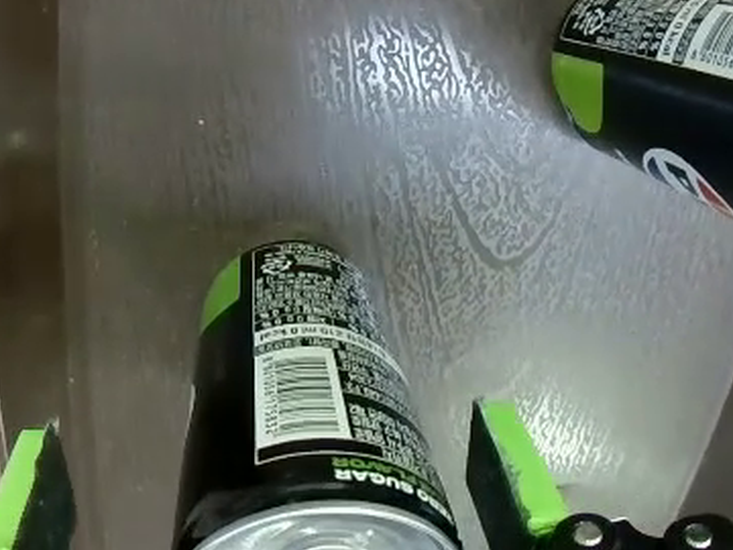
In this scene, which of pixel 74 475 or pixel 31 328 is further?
pixel 74 475

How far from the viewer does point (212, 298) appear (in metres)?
0.208

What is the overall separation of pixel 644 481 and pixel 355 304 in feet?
0.585

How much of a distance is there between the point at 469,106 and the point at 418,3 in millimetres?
33

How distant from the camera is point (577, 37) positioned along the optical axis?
0.609 feet

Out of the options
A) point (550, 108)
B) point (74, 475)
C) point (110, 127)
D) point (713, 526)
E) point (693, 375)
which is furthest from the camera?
point (693, 375)

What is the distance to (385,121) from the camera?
0.206 meters

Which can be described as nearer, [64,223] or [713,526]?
[713,526]

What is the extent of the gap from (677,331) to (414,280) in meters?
0.106

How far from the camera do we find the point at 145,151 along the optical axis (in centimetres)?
19.7

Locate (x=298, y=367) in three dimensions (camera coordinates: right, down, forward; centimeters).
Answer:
(-1.3, 1.9, 14.7)

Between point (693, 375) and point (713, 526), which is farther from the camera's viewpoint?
point (693, 375)

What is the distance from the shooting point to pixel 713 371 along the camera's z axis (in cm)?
26.9

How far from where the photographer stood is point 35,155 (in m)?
0.188

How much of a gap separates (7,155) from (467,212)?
13.4 centimetres

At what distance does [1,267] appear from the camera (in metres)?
0.186

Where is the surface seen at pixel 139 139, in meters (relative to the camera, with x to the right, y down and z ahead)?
(-0.063, -0.037, 0.196)

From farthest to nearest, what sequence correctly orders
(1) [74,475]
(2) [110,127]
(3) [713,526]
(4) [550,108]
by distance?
(1) [74,475]
(4) [550,108]
(2) [110,127]
(3) [713,526]

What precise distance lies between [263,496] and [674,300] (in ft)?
0.620

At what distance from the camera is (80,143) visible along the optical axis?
0.193m

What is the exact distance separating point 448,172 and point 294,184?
46 mm

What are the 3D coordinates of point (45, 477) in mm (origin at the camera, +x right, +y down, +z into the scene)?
(-57, 38, 122)

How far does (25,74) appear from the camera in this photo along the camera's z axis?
0.579 ft
